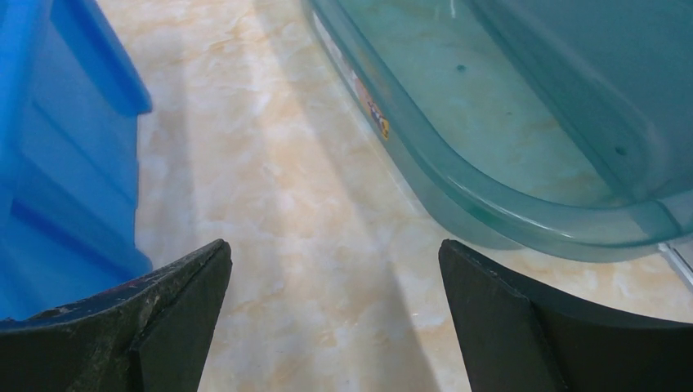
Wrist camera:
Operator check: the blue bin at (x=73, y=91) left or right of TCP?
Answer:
It's left for the blue bin at (x=73, y=91).
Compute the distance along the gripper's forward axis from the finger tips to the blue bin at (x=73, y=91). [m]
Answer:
The blue bin at (x=73, y=91) is 0.071 m ahead.
